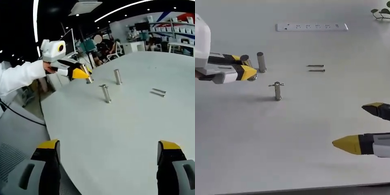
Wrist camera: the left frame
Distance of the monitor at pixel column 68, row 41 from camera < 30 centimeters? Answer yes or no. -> no
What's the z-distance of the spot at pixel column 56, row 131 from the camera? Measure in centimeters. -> 26.0
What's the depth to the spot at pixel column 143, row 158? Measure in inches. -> 4.9
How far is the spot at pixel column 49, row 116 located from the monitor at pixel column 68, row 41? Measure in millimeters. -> 700
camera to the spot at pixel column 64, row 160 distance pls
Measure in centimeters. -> 16.8
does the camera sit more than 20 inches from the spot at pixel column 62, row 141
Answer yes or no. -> no
